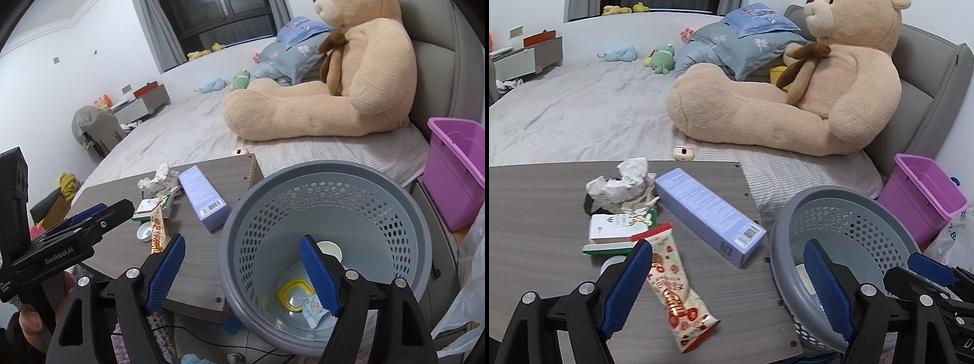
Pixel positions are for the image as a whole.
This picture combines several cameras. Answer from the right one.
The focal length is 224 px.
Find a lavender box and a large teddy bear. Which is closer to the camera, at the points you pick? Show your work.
Lavender box: at (709, 214), depth ≈ 25.2 cm
Large teddy bear: at (799, 85), depth ≈ 67.6 cm
Depths: 25.2 < 67.6
Answer: lavender box
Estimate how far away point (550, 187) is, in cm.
27.2
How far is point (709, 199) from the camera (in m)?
0.269
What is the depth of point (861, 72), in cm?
47.5
